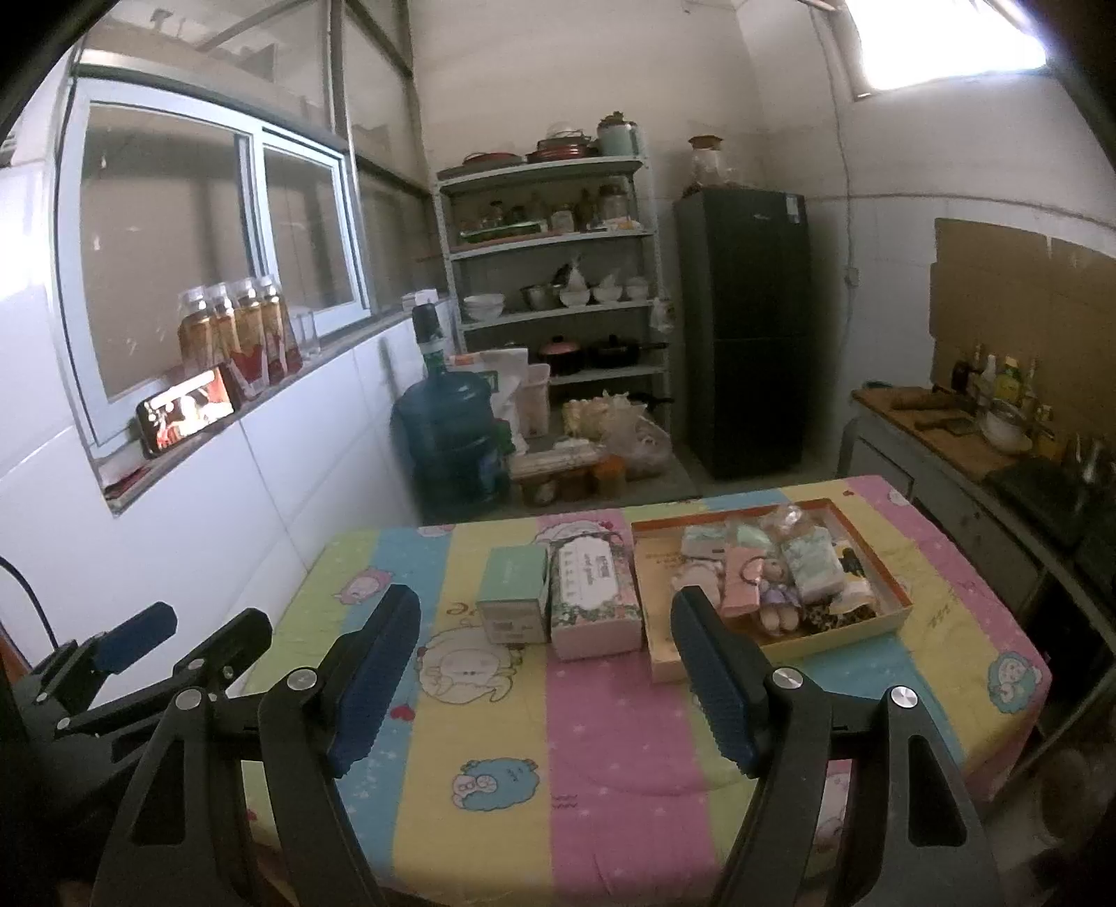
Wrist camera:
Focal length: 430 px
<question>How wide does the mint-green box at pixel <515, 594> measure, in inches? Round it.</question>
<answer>3</answer>
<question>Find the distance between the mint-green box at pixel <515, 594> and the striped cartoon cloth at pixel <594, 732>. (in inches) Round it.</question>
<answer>6</answer>
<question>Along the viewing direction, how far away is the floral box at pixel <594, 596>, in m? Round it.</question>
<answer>0.40</answer>
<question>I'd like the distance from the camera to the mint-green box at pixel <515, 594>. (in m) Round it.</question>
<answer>0.41</answer>
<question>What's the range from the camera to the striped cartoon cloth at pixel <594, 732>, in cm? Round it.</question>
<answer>33</answer>
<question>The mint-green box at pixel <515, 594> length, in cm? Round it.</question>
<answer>11</answer>
